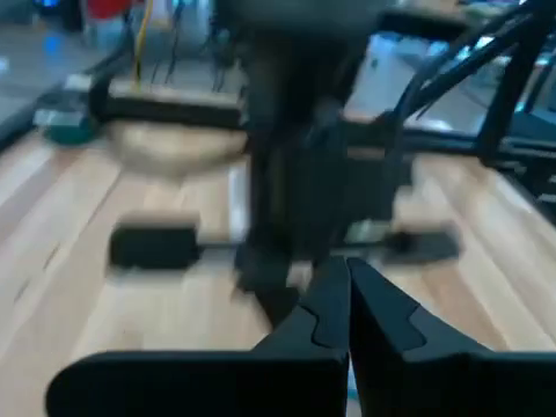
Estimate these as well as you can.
Where along the depth axis is the spot at pixel <539, 117>, counting from the camera, in inches? Number only.
74.9
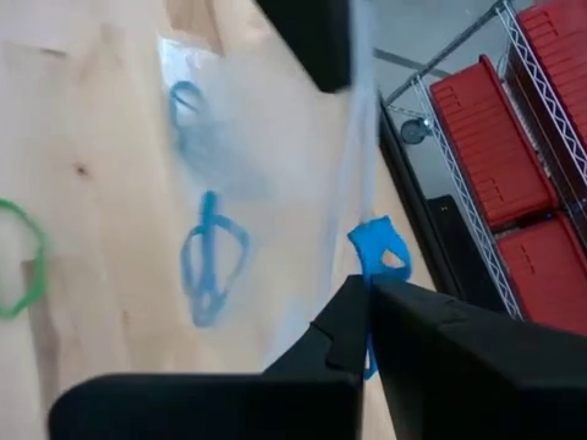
Where along the depth axis is the spot at pixel <343, 320>, counting from the camera, in inches? Number only.
2.9
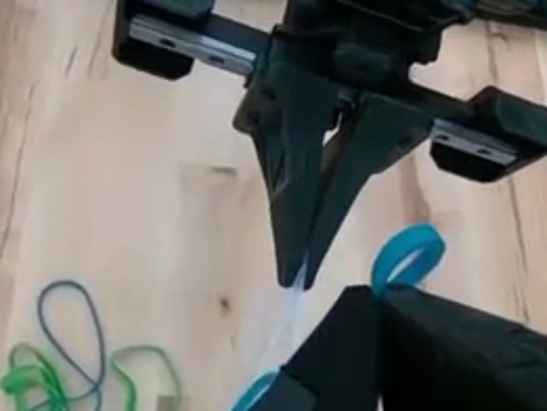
Where along the depth axis is the spot at pixel <110, 284>, counting from the camera, in inches? Number only.
16.9
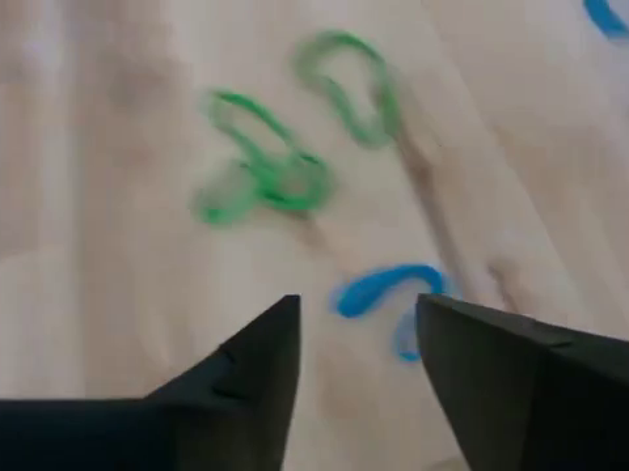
Where along the depth axis is the spot at pixel <358, 359>, counting from the camera, in inches? Number only.
6.8
